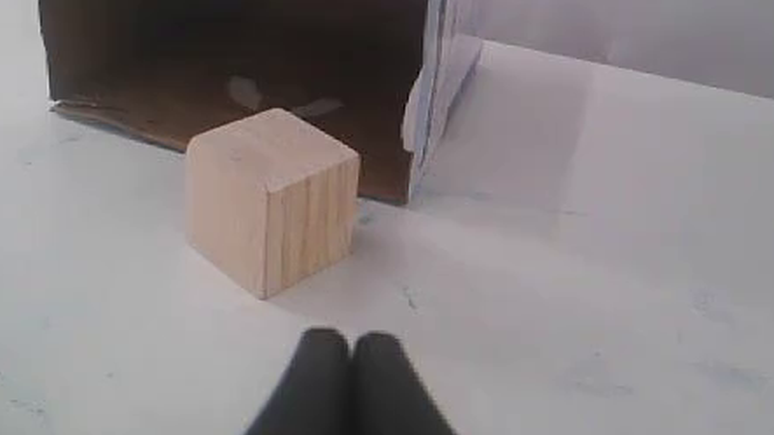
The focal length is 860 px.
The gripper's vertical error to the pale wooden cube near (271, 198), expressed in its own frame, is 73 millimeters down.
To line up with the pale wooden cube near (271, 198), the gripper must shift left.
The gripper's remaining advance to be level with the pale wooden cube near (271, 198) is 250 millimeters.
